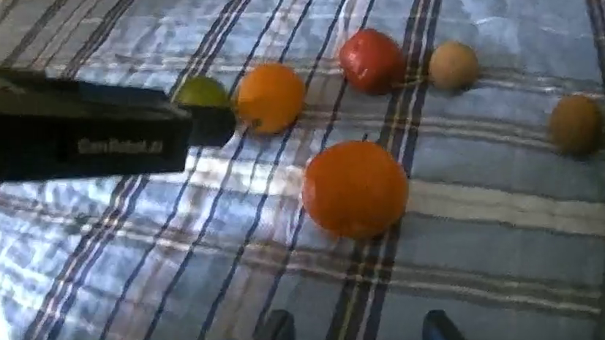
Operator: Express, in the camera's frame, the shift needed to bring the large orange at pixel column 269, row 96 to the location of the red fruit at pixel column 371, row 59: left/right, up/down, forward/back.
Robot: 47 mm right, then 18 mm up, then 5 mm forward
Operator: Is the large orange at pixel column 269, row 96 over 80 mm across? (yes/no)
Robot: no
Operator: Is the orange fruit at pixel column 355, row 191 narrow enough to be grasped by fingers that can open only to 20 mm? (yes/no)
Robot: no
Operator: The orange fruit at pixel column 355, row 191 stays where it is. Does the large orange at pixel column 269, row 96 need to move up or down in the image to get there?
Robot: down
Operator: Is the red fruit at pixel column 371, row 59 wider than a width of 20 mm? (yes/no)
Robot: yes
